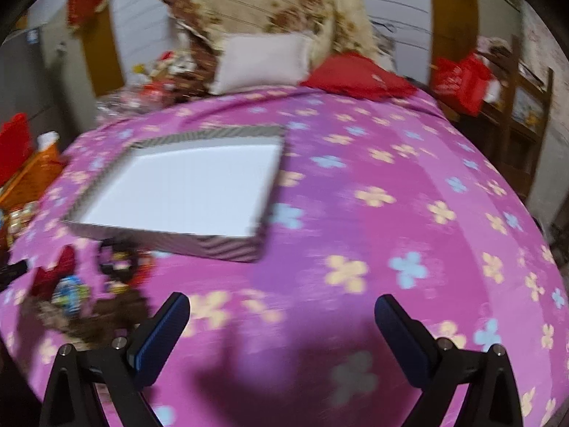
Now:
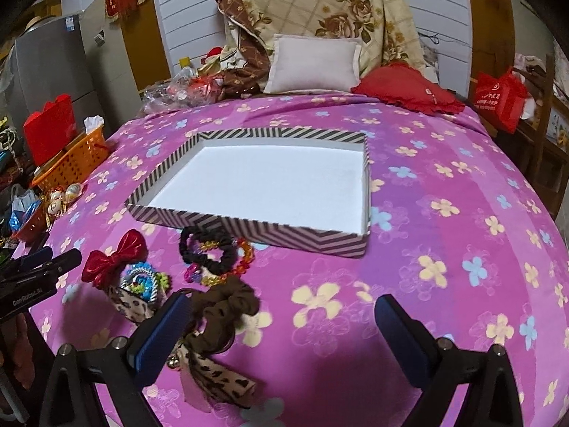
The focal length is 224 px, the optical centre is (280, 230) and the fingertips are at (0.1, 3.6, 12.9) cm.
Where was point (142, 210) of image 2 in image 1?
[75, 225]
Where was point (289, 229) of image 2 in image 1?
[177, 236]
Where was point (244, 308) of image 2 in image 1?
[132, 317]
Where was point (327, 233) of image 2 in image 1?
[206, 238]
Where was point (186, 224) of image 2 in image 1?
[105, 237]
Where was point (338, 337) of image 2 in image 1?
[221, 350]
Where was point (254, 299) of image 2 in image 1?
[144, 308]
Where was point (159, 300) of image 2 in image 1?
[81, 310]
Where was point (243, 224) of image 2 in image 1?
[143, 234]
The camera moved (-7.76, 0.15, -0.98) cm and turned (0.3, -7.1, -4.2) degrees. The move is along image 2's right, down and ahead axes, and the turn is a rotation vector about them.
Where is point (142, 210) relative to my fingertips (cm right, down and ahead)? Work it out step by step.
Same point in image 1: (75, 225)
Lens distortion: too large to triangulate
Depth by eye ≈ 26.0 cm
Right of the camera ≈ -18.6 cm
Down from the camera ≈ -2.8 cm
Offset = (right, down, depth) - fingertips = (-18.6, -2.8, 26.0) - (0.1, 3.6, 12.9) = (-18.7, -6.4, 13.1) cm
Is that point where the fingertips would close? no
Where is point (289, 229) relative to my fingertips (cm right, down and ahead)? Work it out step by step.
Same point in image 1: (177, 236)
Lens distortion: too large to triangulate
Depth by eye ≈ 20.1 cm
Right of the camera = (x - centre x) * depth / focal length = (289 - 280) * 20.1 / 224 = 0.8 cm
Down from the camera = (y - centre y) * depth / focal length = (229 - 230) * 20.1 / 224 = -0.1 cm
Offset = (right, down, depth) - fingertips = (0.8, -0.1, 20.1) - (0.1, 3.6, 12.9) = (0.7, -3.7, 7.2) cm
Is that point where the fingertips would close? no
